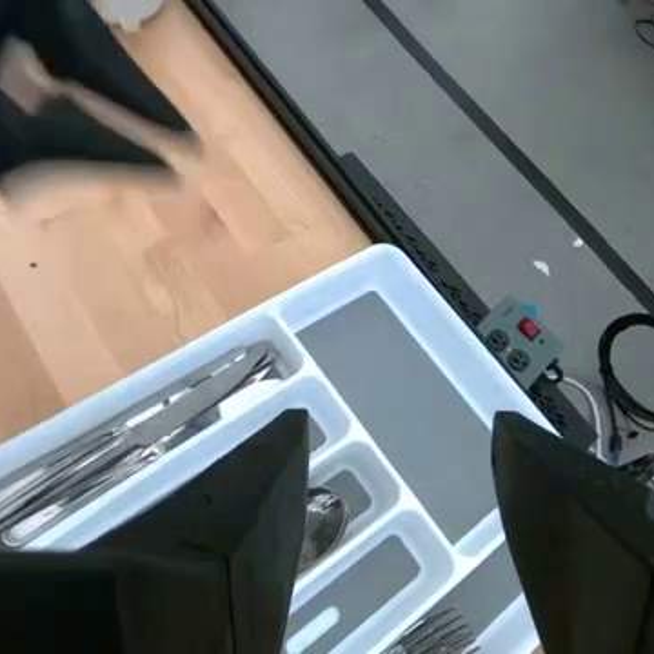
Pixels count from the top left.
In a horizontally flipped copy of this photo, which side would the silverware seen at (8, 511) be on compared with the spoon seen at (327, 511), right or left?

right

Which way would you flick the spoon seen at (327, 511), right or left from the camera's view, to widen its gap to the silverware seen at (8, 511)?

right

